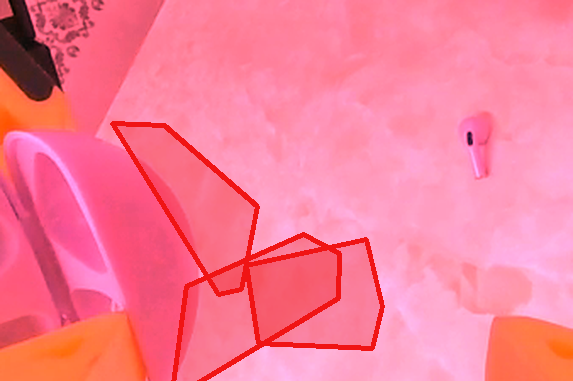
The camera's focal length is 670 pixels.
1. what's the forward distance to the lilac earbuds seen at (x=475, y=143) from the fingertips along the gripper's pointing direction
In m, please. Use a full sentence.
For the fingertips to be even with the lilac earbuds seen at (x=475, y=143), the arm must advance 0.22 meters.
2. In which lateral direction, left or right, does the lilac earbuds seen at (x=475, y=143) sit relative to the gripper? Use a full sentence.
With respect to the fingers, the lilac earbuds seen at (x=475, y=143) are located on the right.
